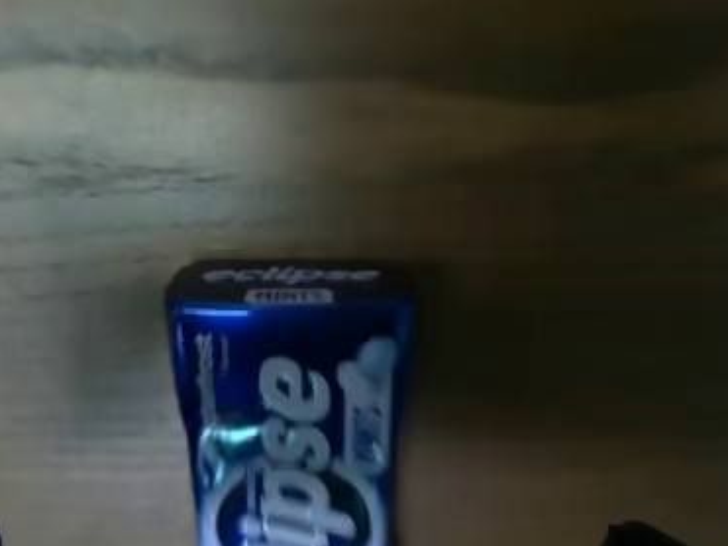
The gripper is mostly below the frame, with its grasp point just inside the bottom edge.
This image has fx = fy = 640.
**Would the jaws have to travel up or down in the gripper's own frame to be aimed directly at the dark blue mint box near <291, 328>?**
Move up.

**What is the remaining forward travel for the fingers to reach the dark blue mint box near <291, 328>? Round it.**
Estimated 1 cm.

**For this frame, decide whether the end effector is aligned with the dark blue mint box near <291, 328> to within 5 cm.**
yes

